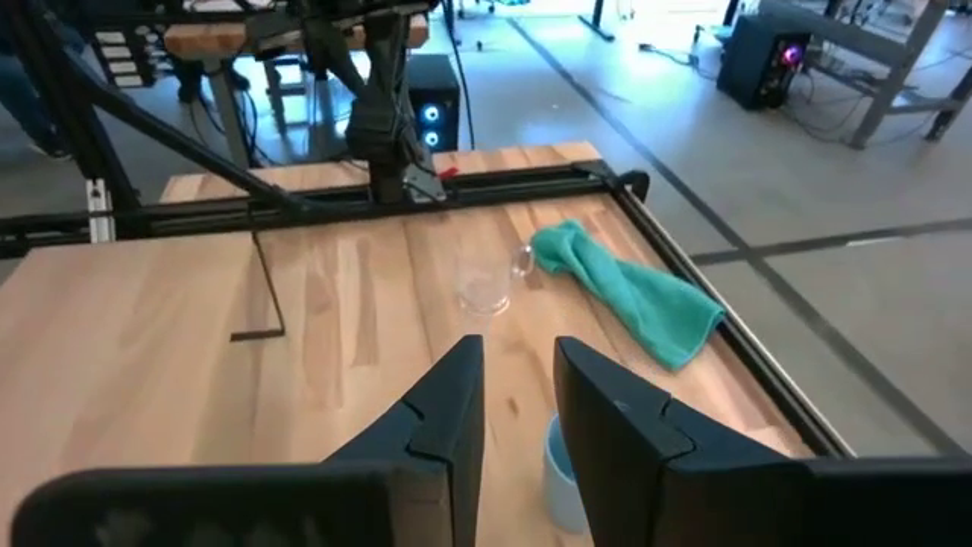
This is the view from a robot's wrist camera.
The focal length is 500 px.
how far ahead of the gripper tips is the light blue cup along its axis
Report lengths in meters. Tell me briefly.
Roughly 0.20 meters ahead of the tips.
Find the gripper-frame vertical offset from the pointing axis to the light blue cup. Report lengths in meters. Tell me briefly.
0.23 meters down relative to the gripper axis.
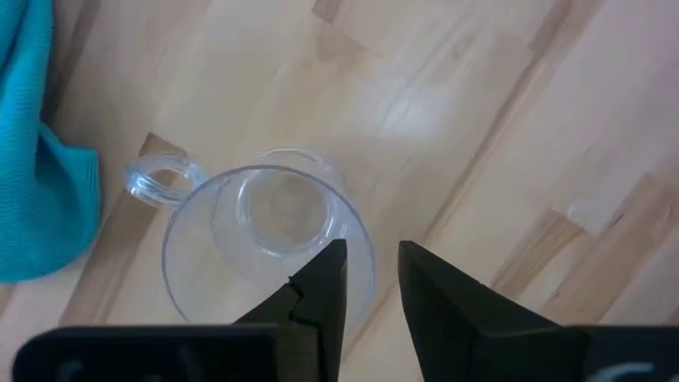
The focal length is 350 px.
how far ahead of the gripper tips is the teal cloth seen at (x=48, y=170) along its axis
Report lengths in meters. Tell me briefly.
Roughly 0.06 meters ahead of the tips.
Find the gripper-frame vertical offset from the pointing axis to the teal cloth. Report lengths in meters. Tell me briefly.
0.01 meters up relative to the gripper axis.
